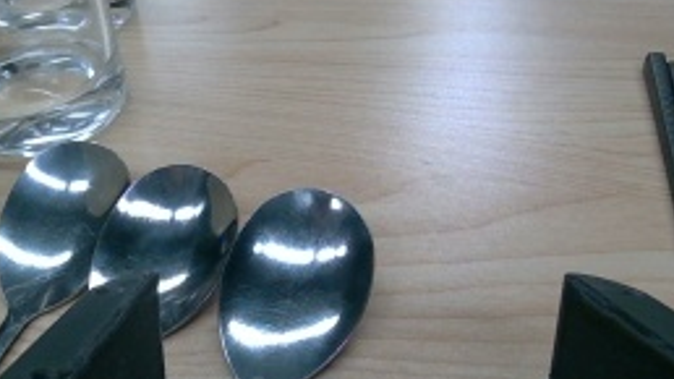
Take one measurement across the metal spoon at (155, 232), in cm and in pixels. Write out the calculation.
True span ~ 3.1 cm
Edge pixels: (116, 208), (220, 274)
Apparent span = sqrt((220 - 116)**2 + (274 - 208)**2) = 123 px
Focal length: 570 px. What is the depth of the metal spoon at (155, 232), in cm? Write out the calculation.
Distance from the camera = focal length * true span / apparent span = 570 * 3.1 / 123 = 14.4 cm
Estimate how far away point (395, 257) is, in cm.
15.6
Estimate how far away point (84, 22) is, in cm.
19.5
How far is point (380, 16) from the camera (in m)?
0.25
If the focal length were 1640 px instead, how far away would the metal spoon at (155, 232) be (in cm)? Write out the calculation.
Distance from the camera = focal length * true span / apparent span = 1640 * 3.1 / 123 = 41.3 cm
